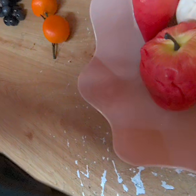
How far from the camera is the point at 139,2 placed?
0.239 meters

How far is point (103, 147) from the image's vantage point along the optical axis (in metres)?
0.305

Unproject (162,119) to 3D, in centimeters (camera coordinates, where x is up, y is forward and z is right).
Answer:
(-2.3, 24.9, 6.9)

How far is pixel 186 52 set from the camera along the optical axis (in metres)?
0.201

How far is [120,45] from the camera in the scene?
0.289 meters

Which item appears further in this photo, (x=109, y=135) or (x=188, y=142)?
(x=109, y=135)

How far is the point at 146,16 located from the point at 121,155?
0.434 ft

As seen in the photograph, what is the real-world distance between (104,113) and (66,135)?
0.371ft

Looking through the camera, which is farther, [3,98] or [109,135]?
[3,98]

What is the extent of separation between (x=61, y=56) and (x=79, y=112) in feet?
0.342

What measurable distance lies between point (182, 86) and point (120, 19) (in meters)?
0.121

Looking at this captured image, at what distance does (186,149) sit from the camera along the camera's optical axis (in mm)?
210

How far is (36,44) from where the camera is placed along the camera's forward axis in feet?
1.435

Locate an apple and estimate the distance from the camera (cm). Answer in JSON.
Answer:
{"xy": [179, 70], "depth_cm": 19.9}

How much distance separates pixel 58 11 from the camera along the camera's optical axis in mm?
424

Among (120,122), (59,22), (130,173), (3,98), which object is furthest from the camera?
(3,98)

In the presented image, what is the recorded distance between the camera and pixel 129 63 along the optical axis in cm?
28.9

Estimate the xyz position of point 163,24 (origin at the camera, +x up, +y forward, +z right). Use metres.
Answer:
(0.067, 0.246, 0.064)
